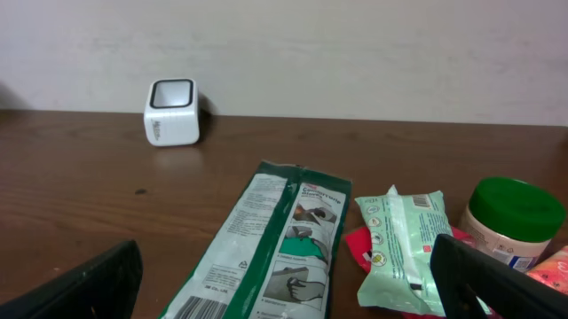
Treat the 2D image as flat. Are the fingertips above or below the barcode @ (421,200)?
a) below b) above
a)
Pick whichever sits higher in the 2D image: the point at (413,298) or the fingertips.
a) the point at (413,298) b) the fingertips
b)
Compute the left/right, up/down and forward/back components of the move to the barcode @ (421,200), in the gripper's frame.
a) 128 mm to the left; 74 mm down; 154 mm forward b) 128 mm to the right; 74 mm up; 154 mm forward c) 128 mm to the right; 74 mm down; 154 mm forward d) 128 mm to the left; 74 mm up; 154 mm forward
c)
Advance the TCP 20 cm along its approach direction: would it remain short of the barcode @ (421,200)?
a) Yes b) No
b)
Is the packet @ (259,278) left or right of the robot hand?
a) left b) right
a)
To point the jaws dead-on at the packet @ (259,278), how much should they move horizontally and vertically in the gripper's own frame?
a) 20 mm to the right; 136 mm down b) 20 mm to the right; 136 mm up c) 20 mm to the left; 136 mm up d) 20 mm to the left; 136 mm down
d)
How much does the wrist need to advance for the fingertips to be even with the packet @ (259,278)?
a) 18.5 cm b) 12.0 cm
b)
